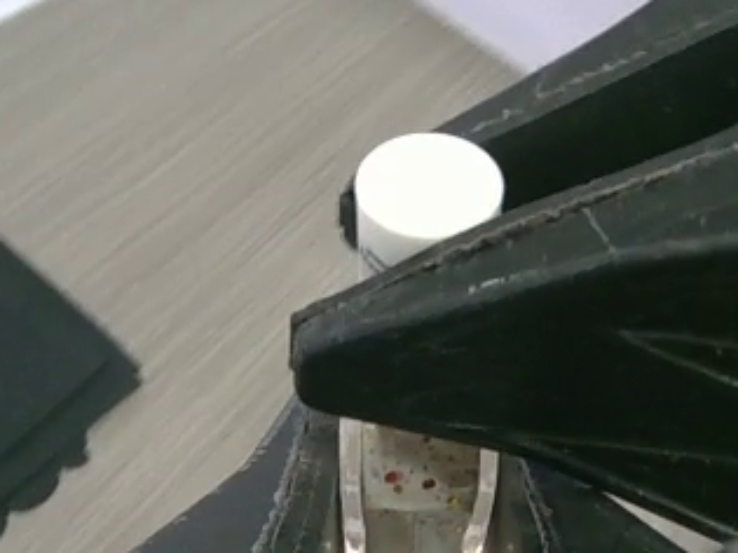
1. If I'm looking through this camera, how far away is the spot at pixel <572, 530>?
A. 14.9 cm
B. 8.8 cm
B. 8.8 cm
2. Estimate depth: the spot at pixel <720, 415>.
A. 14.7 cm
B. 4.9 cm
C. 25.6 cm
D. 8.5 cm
D. 8.5 cm
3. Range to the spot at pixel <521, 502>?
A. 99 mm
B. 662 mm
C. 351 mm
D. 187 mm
A. 99 mm
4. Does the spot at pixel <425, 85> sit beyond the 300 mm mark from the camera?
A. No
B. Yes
B. Yes
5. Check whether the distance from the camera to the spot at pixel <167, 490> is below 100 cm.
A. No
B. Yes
B. Yes
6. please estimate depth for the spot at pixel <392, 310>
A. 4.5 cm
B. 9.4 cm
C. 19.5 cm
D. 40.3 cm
B. 9.4 cm
